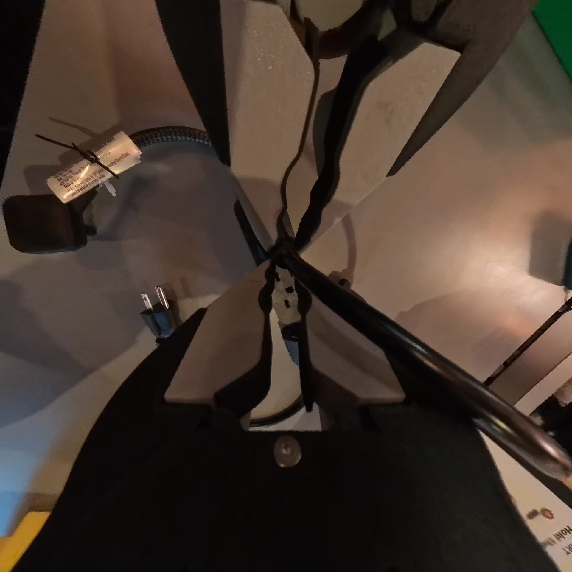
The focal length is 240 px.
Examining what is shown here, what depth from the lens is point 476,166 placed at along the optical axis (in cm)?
22.5

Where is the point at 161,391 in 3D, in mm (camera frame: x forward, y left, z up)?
(65, 34, -29)

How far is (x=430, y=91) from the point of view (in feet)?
0.243

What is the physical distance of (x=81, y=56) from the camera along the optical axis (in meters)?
0.147

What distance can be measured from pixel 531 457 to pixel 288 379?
0.816 feet

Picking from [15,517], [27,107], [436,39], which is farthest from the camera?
[15,517]

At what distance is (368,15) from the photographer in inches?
2.97

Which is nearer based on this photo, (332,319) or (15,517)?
(332,319)

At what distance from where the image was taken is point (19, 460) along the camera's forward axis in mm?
258

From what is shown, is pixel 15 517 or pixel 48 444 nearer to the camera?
pixel 48 444

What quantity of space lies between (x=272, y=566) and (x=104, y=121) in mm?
232

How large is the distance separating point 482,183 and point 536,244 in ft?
0.396

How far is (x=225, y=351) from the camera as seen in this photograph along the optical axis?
3.02 inches

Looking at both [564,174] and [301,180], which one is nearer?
[301,180]

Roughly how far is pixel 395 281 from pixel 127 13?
290 mm

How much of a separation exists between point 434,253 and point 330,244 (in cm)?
11.9

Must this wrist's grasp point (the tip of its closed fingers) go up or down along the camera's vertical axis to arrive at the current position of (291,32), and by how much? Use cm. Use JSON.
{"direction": "up", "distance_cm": 4.8}

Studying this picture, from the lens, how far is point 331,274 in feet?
0.792

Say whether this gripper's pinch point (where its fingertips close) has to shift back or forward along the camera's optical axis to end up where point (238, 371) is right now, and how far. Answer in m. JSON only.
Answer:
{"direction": "back", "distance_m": 0.082}

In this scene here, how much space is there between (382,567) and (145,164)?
22.5 cm

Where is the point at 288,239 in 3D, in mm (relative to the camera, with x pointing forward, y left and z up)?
(137, -1, 26)

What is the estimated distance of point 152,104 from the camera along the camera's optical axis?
0.163 m

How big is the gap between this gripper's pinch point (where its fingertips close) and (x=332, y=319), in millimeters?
70

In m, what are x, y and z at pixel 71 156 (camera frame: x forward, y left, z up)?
(0.166, 0.148, 0.089)

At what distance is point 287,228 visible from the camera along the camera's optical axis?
159 millimetres

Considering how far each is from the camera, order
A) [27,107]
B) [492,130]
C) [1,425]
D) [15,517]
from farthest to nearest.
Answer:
[15,517]
[1,425]
[492,130]
[27,107]

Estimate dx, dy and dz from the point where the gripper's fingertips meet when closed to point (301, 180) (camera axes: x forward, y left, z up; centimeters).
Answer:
(4.8, -1.3, 7.4)
